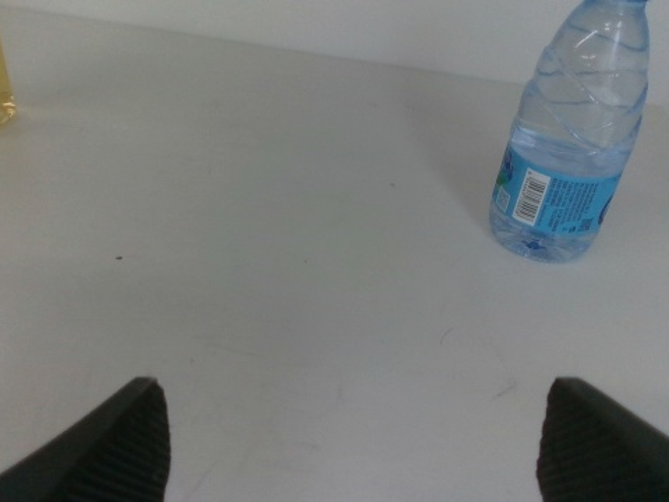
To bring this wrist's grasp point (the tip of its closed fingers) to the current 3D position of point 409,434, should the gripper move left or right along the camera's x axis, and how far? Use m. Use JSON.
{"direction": "right", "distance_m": 0.027}

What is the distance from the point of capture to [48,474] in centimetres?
8.0

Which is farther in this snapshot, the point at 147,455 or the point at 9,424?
the point at 9,424

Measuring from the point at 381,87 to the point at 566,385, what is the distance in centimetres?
48.3

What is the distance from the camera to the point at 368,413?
0.924 ft

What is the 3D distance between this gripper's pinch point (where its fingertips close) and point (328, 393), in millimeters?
173

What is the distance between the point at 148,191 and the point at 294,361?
16.6 cm

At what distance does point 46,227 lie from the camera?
0.361 meters

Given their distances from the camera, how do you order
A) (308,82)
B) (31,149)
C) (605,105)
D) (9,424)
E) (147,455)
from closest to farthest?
(147,455), (9,424), (605,105), (31,149), (308,82)

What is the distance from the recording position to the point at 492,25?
570 millimetres

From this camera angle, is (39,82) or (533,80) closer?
(533,80)

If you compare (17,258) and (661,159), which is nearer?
(17,258)

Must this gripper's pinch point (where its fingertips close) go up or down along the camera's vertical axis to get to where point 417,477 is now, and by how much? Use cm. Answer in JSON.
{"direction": "down", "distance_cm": 6.1}

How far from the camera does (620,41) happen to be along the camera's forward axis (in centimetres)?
31.1

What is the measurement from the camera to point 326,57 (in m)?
0.601

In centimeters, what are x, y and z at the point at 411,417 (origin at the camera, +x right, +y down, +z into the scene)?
(3.4, 7.4, 28.2)

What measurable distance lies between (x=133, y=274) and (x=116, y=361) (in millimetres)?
62

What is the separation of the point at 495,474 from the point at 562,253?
0.155m

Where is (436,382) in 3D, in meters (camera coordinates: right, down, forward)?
(0.048, 0.062, 0.299)

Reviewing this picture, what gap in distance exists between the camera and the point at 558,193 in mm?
342

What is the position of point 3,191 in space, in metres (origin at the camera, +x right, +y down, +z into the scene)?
(-0.203, -0.036, 0.385)

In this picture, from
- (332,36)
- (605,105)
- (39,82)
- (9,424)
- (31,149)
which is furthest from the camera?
(332,36)

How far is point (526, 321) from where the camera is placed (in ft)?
1.112

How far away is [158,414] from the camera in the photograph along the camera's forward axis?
0.110 metres

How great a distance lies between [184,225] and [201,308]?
73 mm

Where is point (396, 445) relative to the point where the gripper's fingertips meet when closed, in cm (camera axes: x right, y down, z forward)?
(2.1, 5.1, 15.1)

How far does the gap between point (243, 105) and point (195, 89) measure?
46 millimetres
